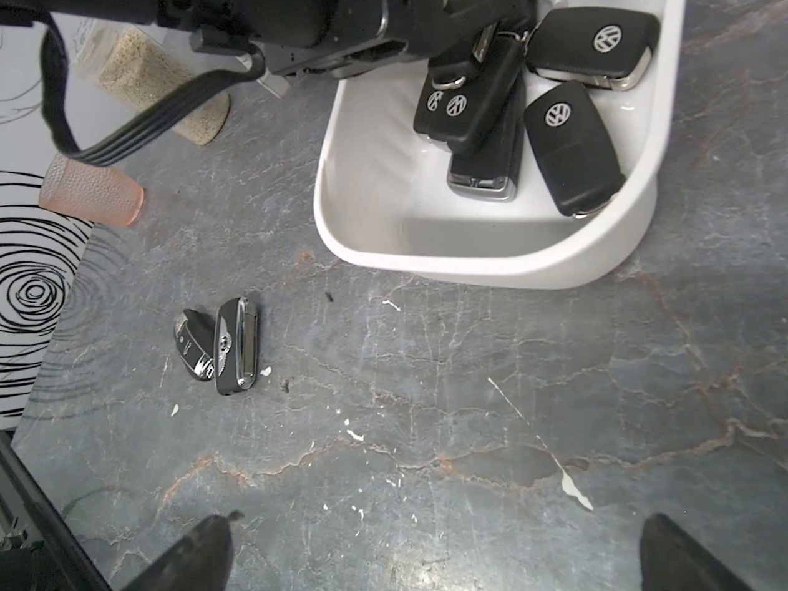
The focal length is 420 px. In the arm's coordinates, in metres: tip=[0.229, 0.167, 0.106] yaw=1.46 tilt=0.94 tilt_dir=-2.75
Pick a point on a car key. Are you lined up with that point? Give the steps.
Car key: at (568, 131)
Where the gripper would land if lowered vertically: (572, 483)
Error right in the picture ≈ 0.017 m
Error up in the picture ≈ 0.148 m
Picture right, in the arm's axes = (cos(yaw), sin(yaw)) = (cos(1.46), sin(1.46)) = (0.111, 0.994)
Picture up, in the arm's axes = (-sin(yaw), cos(yaw)) = (-0.994, 0.111)
Move = error right × picture right + error up × picture up = 0.017 × (0.111, 0.994) + 0.148 × (-0.994, 0.111) = (-0.145, 0.033) m
Target = tip + move = (0.229, 0.167) + (-0.145, 0.033) = (0.084, 0.200) m
Length of the move = √((-0.145)² + 0.033²) = 0.149 m
Lined up (within 0.02 m)? 0.149 ≥ 0.02, so no
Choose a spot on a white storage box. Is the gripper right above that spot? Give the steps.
White storage box: at (393, 219)
Where the gripper would land if lowered vertically: (572, 483)
Error right in the picture ≈ -0.088 m
Error up in the picture ≈ 0.131 m
Picture right, in the arm's axes = (cos(yaw), sin(yaw)) = (cos(1.46), sin(1.46)) = (0.111, 0.994)
Picture up, in the arm's axes = (-sin(yaw), cos(yaw)) = (-0.994, 0.111)
Move = error right × picture right + error up × picture up = -0.088 × (0.111, 0.994) + 0.131 × (-0.994, 0.111) = (-0.140, -0.073) m
Target = tip + move = (0.229, 0.167) + (-0.140, -0.073) = (0.089, 0.094) m
Length of the move = √((-0.140)² + (-0.073)²) = 0.158 m
Lined up (within 0.02 m)? 0.158 ≥ 0.02, so no
